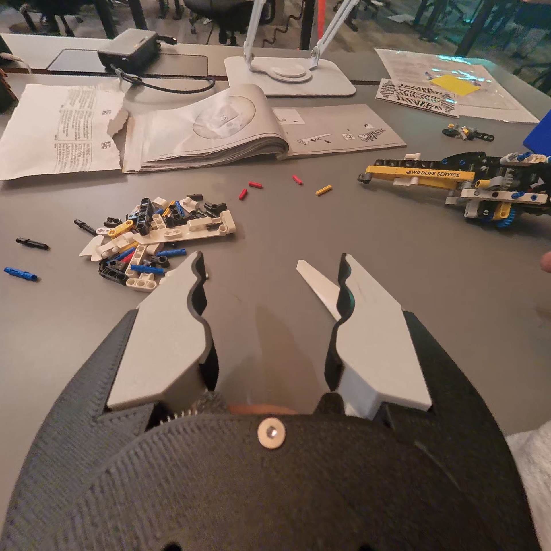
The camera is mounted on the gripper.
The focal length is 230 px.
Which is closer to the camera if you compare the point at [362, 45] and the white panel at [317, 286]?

The white panel at [317, 286].

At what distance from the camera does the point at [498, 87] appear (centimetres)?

48.2 centimetres.

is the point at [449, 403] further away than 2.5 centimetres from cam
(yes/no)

Yes.

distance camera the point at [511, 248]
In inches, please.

9.6 inches.

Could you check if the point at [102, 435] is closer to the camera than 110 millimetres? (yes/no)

Yes.

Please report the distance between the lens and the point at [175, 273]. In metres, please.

0.109 metres.

